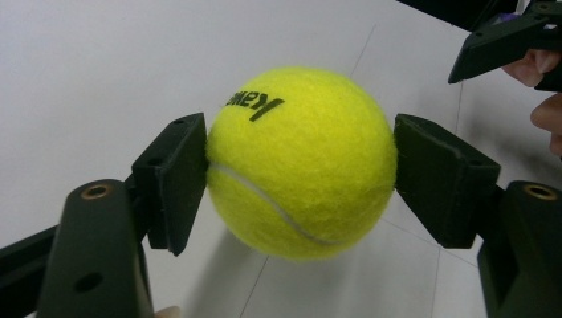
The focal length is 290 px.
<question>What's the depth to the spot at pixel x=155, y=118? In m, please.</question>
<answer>approximately 0.179 m</answer>
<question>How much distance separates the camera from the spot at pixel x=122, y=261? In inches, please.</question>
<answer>approximately 2.1 in</answer>
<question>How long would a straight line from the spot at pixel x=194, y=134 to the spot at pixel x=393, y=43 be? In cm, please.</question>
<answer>approximately 24.8 cm</answer>
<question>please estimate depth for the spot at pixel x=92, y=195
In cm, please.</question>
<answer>approximately 7.3 cm</answer>
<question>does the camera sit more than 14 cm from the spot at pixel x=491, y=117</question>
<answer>yes</answer>
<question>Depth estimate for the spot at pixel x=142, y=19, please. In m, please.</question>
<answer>approximately 0.221 m</answer>
